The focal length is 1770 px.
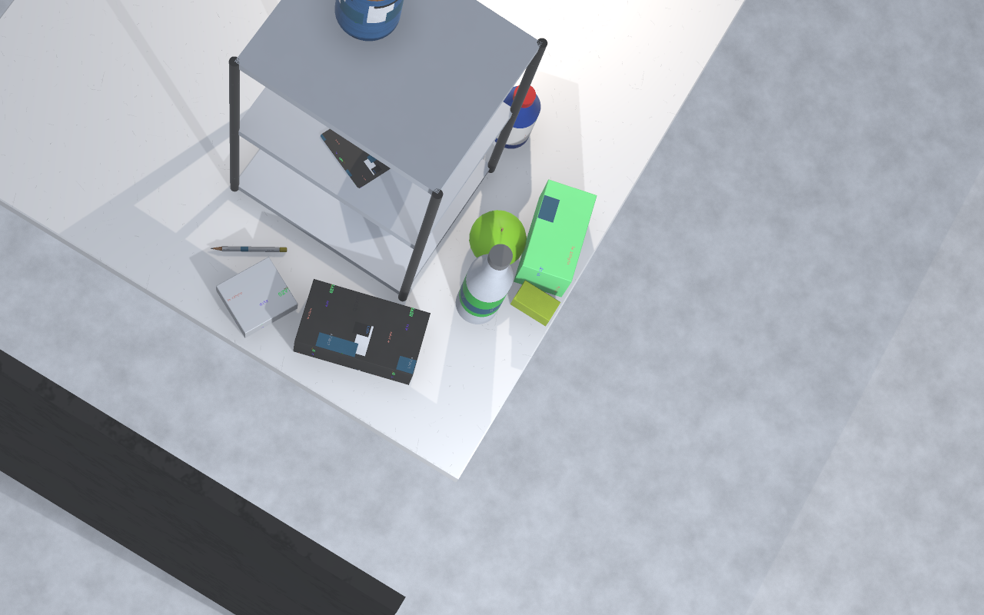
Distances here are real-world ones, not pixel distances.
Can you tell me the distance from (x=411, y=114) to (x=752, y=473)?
1427mm

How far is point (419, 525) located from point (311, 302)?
2.850 feet

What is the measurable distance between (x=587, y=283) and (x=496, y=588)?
0.591 meters

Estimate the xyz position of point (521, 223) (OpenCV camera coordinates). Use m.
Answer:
(0.041, -0.116, 2.431)

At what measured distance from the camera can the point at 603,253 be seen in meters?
3.303

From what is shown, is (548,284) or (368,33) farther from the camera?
(548,284)

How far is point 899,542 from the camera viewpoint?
10.616 ft

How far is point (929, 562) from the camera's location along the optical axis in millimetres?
3234

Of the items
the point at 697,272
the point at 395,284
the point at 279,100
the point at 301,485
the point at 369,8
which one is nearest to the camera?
the point at 369,8

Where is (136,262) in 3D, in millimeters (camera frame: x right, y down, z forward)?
(-482, -61, 2395)

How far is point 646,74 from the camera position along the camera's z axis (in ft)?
8.442

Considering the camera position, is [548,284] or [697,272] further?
[697,272]

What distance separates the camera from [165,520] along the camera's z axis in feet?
7.675

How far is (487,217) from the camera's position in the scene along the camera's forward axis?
2.415 meters

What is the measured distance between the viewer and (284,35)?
2.036 meters

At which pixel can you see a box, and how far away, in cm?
[257, 297], 237.8 cm

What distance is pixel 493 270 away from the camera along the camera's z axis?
7.360ft

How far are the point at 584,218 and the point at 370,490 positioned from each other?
905 mm
